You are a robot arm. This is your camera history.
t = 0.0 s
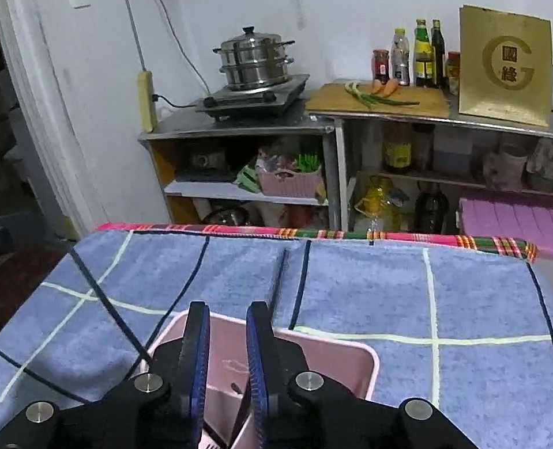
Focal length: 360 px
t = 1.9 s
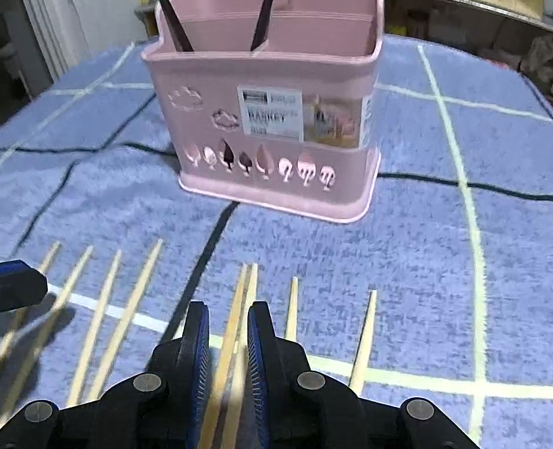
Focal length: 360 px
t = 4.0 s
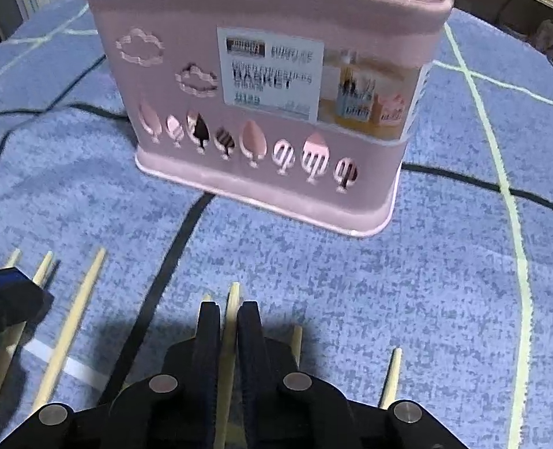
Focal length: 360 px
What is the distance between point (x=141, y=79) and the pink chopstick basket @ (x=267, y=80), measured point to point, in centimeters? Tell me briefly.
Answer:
Approximately 6.2 cm.
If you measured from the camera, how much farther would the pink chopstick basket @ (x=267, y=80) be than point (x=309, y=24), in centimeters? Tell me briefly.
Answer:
2.4 cm farther.
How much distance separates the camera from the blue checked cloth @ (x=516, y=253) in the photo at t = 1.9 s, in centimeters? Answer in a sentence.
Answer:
It's roughly 19.8 cm from the lens.
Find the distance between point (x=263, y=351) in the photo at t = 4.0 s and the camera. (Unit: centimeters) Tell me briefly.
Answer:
Estimated at 9.3 cm.
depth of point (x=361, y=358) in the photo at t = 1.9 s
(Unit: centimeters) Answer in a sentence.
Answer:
The depth is 16.5 cm.
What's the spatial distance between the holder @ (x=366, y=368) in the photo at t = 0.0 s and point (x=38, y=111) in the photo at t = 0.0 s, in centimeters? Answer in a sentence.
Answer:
That's roughly 120.4 cm.
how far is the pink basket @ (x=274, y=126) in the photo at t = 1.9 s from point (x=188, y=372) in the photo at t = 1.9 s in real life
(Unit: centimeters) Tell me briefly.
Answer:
Approximately 15.6 cm.
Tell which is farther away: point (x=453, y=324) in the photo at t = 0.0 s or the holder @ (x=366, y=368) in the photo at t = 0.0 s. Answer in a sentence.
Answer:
Point (x=453, y=324) in the photo at t = 0.0 s, it's more distant.
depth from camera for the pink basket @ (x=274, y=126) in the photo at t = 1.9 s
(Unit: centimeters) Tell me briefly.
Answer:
Close to 20.3 cm.
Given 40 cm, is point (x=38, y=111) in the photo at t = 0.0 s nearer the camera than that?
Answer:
No.
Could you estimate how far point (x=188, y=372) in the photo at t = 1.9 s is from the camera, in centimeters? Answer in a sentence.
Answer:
That's 8.0 cm.
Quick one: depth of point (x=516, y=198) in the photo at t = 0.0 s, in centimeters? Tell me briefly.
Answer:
119.1 cm or so.
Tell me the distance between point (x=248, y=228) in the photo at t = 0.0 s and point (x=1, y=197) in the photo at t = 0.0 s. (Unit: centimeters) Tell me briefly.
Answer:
Estimated: 328.2 cm.
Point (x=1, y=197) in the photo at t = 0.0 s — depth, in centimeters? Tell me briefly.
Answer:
Around 263.1 cm.
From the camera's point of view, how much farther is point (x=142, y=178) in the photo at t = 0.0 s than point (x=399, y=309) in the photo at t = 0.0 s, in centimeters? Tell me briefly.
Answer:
Roughly 92.2 cm farther from the camera.
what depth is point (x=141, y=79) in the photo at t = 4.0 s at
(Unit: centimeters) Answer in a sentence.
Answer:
Its depth is about 14.2 cm.
